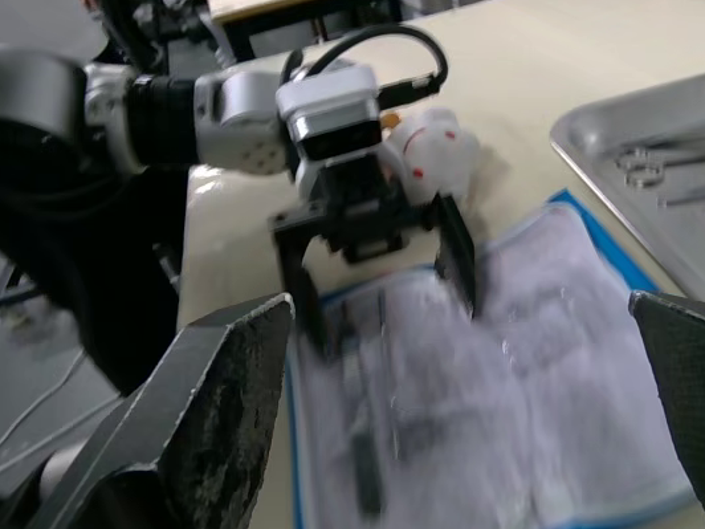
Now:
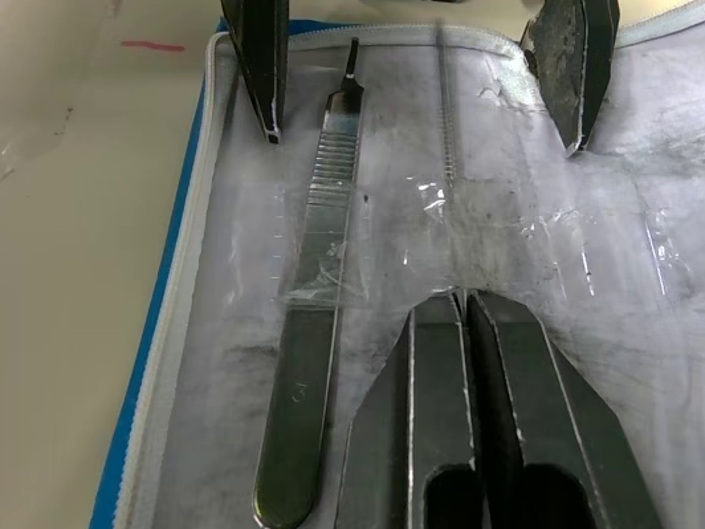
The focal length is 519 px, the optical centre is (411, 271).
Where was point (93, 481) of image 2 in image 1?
[295, 526]
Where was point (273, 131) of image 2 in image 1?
[325, 362]
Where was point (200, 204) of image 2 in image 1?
[304, 406]
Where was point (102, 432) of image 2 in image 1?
[293, 508]
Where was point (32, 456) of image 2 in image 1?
[270, 524]
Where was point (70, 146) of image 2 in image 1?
hidden
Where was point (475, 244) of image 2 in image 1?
[424, 385]
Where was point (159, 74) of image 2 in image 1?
hidden
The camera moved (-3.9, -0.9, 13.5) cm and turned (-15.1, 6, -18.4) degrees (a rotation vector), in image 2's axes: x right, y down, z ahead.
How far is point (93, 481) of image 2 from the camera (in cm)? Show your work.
Match in image 1: (295, 526)
Lens distortion: small
Corrected for the turn = (295, 526) rotated by (15.1, -6, 18.4) degrees = (197, 326)
Parallax in y = 326 - 481 = -155 px
Pixels from centre = 326 - 271 = 55 px
Depth = (focal length * move down - pixels from centre * move ahead) / parallax = (519 * (-0.9) - 55 * 13.5) / (-155) = (-467.1 - 742.5) / (-155) = -1209.6 / (-155) = 7.8 cm
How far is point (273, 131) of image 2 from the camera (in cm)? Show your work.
Match in image 1: (325, 362)
Lens distortion: small
Corrected for the turn = (325, 362) rotated by (15.1, -6, 18.4) degrees = (266, 186)
Parallax in y = 186 - 131 = 55 px
Pixels from centre = 186 - 271 = -85 px
Depth = (focal length * move down - pixels from centre * move ahead) / parallax = (519 * (-0.9) - (-85) * 13.5) / 55 = (-467.1 - (-1147.5)) / 55 = 680.4 / 55 = 12.4 cm
